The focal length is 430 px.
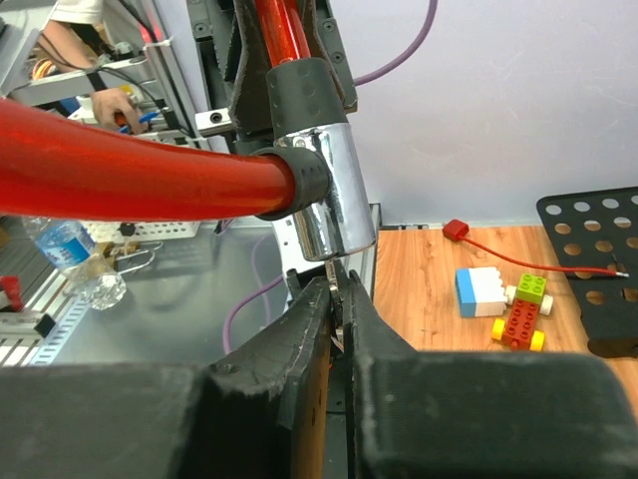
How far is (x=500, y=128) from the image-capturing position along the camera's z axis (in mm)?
659

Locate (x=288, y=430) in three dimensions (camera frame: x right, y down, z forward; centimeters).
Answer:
(-0.4, 2.6, 5.8)

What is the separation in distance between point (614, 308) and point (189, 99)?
68.6 centimetres

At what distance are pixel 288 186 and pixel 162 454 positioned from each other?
2.83 inches

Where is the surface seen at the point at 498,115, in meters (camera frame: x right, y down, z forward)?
(0.282, -0.194, 0.645)

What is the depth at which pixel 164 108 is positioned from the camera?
72.6 centimetres

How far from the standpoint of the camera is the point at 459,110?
0.65 m

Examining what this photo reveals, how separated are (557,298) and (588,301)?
0.06m

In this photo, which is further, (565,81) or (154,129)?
(154,129)

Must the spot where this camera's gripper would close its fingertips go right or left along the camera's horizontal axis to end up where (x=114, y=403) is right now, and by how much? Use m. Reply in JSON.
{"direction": "left", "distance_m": 0.023}

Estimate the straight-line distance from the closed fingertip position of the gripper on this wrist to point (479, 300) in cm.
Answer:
47.3

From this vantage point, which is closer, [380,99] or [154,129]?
[380,99]

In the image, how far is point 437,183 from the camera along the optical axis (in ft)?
2.45

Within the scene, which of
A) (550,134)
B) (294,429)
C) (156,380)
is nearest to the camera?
(156,380)

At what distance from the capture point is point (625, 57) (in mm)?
556

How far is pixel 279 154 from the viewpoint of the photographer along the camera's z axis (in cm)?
10.3

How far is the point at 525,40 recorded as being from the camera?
568 millimetres

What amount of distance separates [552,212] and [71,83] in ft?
2.52

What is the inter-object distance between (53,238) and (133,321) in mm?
169

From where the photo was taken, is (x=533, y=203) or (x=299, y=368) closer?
(x=299, y=368)

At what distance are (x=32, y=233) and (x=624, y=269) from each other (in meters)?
0.82

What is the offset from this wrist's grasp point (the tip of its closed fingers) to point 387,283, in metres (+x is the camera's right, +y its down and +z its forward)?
(0.101, 0.052, 0.512)

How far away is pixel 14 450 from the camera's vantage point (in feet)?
0.11

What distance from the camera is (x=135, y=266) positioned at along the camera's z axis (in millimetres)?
790

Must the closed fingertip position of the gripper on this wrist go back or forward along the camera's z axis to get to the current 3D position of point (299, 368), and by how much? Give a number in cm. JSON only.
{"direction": "back", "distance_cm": 7.4}

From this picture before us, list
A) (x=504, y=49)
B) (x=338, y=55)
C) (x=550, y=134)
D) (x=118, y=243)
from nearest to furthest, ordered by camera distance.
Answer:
(x=338, y=55)
(x=504, y=49)
(x=550, y=134)
(x=118, y=243)

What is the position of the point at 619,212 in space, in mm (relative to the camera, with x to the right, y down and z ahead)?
(456, -42, 607)
